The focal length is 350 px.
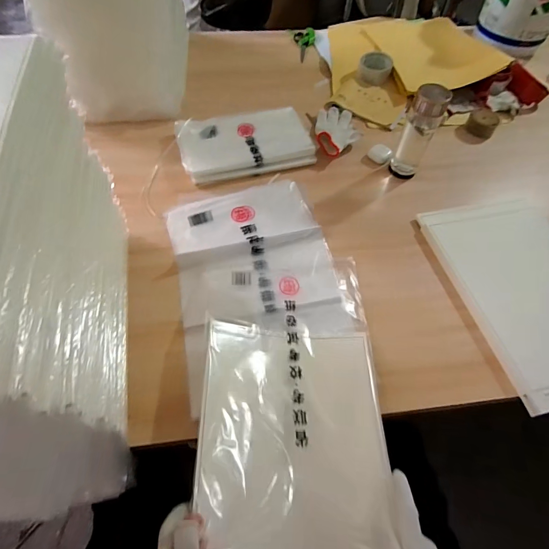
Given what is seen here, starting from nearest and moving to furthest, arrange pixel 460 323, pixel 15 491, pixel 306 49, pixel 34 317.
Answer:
pixel 15 491
pixel 34 317
pixel 460 323
pixel 306 49

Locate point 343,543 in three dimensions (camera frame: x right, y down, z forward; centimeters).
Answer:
(8.2, 31.8, 41.2)

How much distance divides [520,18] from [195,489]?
1381 mm

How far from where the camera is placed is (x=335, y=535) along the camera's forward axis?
417mm

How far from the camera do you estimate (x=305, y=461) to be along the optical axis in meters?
0.456

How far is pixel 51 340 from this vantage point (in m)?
0.314

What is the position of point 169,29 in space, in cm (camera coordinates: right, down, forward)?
(-22.9, -53.2, 75.7)

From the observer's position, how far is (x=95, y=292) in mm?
446

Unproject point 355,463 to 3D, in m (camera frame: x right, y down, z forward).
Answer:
(0.105, 0.247, 0.455)

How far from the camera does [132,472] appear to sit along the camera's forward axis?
0.485 meters

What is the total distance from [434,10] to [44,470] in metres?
2.918

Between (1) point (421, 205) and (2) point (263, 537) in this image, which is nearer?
(2) point (263, 537)

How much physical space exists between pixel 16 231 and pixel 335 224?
0.582 metres

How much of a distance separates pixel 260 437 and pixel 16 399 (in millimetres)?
298

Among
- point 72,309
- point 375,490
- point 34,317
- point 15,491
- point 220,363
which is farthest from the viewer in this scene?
point 220,363

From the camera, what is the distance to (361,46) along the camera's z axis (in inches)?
41.05

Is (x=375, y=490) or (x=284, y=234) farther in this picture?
(x=284, y=234)

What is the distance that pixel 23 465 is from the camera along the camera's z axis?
257 millimetres

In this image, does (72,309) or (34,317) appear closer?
(34,317)

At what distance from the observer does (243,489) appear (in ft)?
1.352

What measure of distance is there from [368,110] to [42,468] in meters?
0.960

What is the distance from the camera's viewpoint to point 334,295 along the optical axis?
0.629 meters

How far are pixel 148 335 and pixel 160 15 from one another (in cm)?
65.9
